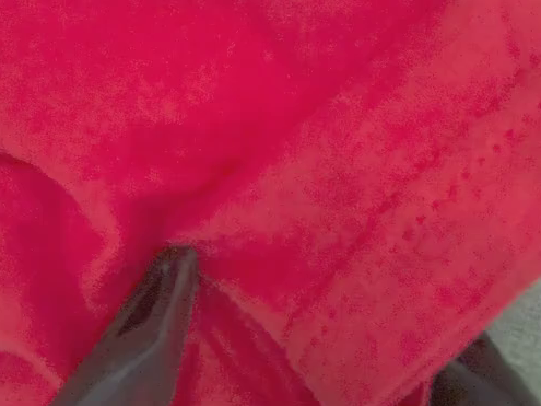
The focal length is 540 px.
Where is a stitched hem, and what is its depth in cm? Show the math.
Position in the image: (505, 152)
Edge pixels: (410, 183), (529, 283)
Span in the image = √((529 − 410)² + (283 − 183)²) = 155 px
True span ≈ 2.2 cm
Depth = focal length × true span ÷ span in the image = 540 × 2.2 ÷ 155 = 7.7 cm
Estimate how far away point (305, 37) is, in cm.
8.8
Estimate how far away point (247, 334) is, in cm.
10.2
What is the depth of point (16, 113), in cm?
10.2
